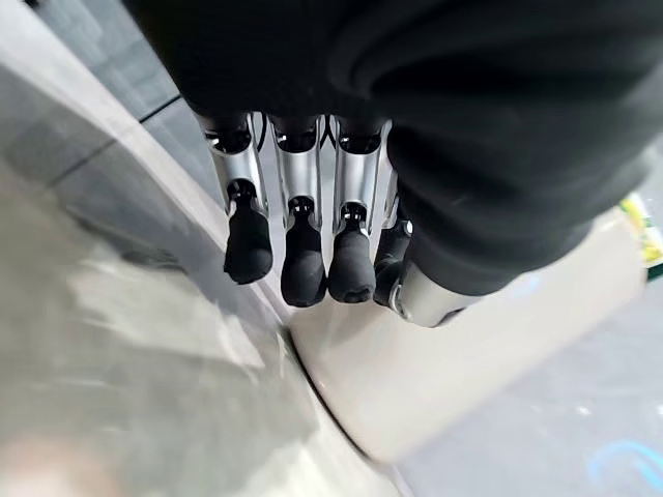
is the spot at (x=161, y=477) nearer to camera compared to the spot at (x=68, y=243) Answer: Yes
is the spot at (x=349, y=135) nearer to camera compared to the spot at (x=412, y=173) Answer: No
is the camera less than 16 centimetres away from the spot at (x=278, y=106) Answer: Yes
Where along the depth axis is the spot at (x=120, y=347), counting from the camera? Answer in cm. Digits only. Answer: 8.0
If I'm looking through this camera, how far away is the spot at (x=486, y=227)? Answer in cm. Digits only. Answer: 6.6
